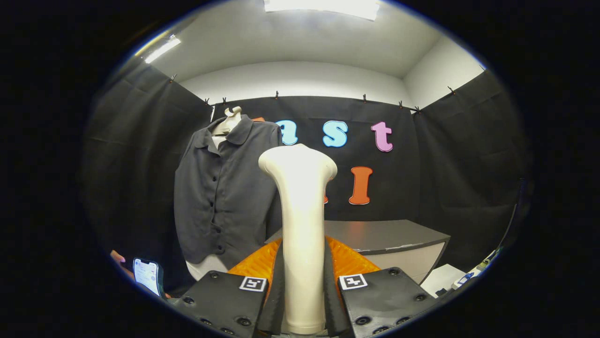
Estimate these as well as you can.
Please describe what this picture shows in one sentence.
A wide-angle view shows a gripper with a cream-coloured, long-necked object between its jaws, facing a dark grey button-up shirt on a hanger, a grey-topped piece of furniture and black curtains bearing colourful letters.

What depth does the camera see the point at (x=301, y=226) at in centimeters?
11.8 cm

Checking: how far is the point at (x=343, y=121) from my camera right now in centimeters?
123.4 cm

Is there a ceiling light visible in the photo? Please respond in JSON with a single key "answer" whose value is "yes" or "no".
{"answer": "yes"}

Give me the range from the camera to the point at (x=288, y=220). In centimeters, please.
12.5 cm

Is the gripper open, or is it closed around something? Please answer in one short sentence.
The gripper is closed around a cream-coloured object.

